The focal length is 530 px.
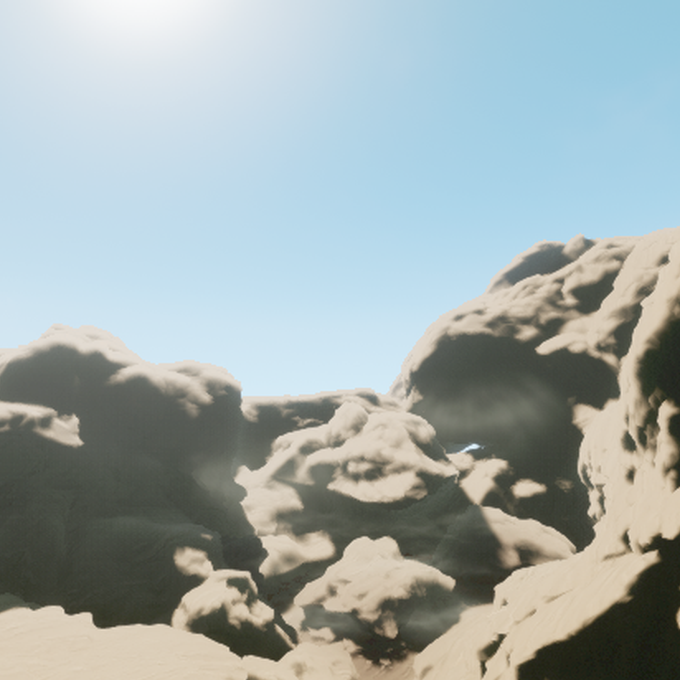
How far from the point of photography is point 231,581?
5523 cm

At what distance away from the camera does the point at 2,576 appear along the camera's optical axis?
5134 cm

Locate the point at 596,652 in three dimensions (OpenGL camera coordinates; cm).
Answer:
(1463, -1776, -2877)

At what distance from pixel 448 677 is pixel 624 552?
20.2 metres

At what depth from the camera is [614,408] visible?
56.4 m

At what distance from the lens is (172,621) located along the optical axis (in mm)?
51998

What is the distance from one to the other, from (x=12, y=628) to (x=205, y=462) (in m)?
36.5

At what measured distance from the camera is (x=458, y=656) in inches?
1883

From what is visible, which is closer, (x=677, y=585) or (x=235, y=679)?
(x=677, y=585)

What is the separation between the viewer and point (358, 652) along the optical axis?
192 feet

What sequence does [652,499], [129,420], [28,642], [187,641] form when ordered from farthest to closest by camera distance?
[129,420]
[187,641]
[28,642]
[652,499]

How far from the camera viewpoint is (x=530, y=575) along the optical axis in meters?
58.6

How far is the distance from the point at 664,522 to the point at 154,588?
48564 millimetres

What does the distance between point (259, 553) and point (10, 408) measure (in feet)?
111

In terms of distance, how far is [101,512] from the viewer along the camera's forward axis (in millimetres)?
64990

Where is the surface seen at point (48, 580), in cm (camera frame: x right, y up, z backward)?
(-2769, -2319, -5325)

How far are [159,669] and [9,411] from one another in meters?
36.5

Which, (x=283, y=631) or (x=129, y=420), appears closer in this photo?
(x=283, y=631)

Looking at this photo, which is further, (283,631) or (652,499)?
(283,631)

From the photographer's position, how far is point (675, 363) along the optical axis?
104 feet

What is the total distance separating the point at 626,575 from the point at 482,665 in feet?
60.4

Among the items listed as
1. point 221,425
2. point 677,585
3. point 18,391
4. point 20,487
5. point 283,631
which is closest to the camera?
point 677,585

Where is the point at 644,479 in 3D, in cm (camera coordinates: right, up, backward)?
(2207, -1012, -3638)
